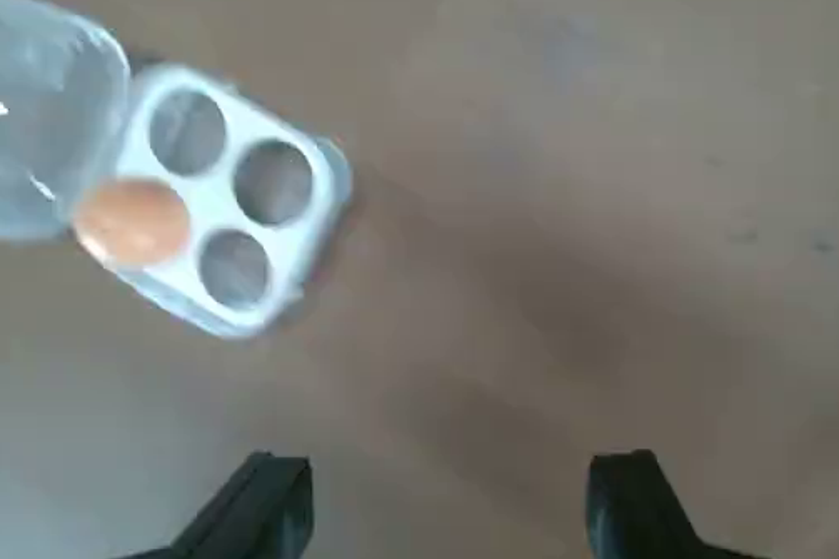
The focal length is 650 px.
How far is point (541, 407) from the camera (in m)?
0.32
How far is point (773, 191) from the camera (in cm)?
29.0
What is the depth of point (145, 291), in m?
0.30
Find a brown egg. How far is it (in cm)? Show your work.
Pixel: (132, 222)
Opposite edges: (131, 179), (131, 267)
Size in pixels = 267 - 179 = 88 px
Physical size ≈ 4.0 cm
Depth = focal length × physical size / size in pixels = 650 × 4.0 / 88 = 29.5 cm
